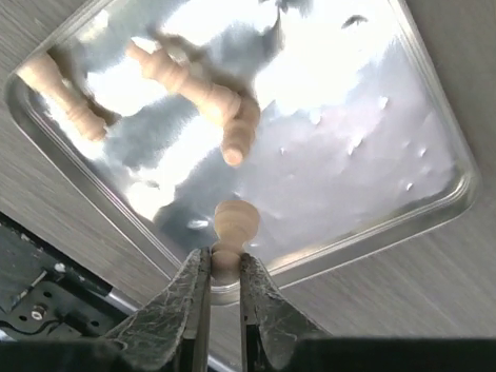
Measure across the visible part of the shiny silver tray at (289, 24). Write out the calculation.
Physical size ≈ 19.4 cm
Edges: (74, 184), (418, 35)
Apparent size = √((418 − 74)² + (184 − 35)²) = 375 px
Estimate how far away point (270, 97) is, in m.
0.221
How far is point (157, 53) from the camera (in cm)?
20.9
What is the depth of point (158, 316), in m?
0.090
